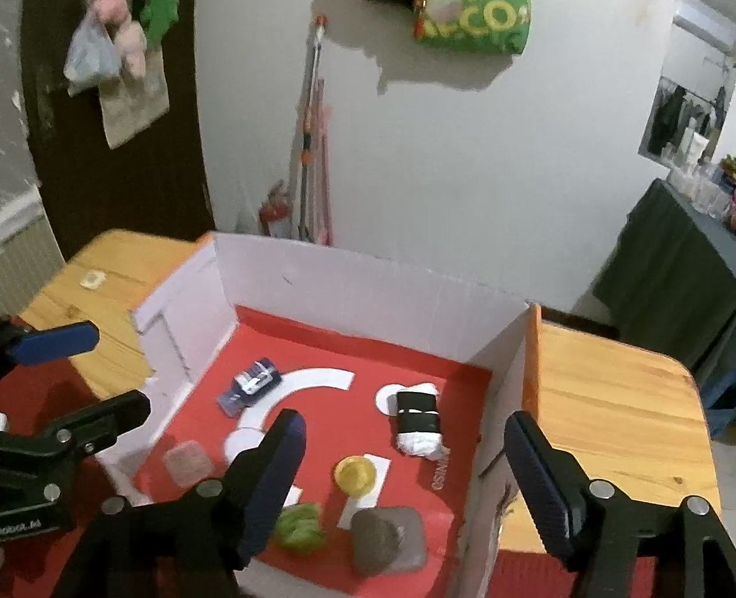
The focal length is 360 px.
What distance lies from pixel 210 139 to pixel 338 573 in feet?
6.266

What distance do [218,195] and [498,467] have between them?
1955mm

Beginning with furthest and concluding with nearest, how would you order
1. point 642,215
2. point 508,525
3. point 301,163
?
point 301,163, point 642,215, point 508,525

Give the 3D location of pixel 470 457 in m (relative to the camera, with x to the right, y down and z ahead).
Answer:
(0.080, 0.125, 0.259)

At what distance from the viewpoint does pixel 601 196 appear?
1.152 metres

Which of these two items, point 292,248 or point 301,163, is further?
point 301,163

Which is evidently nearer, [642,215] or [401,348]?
[401,348]

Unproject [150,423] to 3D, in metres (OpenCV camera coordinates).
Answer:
(-0.185, 0.098, 0.252)

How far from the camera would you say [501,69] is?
1029 millimetres

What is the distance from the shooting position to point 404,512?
0.698ft

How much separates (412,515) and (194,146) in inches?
77.01

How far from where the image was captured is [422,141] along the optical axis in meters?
1.305

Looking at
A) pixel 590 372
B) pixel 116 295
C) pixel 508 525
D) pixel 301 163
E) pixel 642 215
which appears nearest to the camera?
pixel 508 525

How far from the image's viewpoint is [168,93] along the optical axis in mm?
1308

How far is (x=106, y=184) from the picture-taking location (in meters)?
1.115

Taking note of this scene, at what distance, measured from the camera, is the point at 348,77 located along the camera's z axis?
1.238m

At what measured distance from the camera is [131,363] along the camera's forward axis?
0.331 meters

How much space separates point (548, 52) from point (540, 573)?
4.521ft

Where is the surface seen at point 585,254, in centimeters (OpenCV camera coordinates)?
(89.6, -20.5, 131.7)

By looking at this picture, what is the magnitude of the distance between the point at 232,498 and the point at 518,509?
9.82 inches

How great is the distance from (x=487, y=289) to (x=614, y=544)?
21.5 centimetres

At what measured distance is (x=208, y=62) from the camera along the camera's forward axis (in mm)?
1354

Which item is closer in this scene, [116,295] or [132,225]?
[116,295]
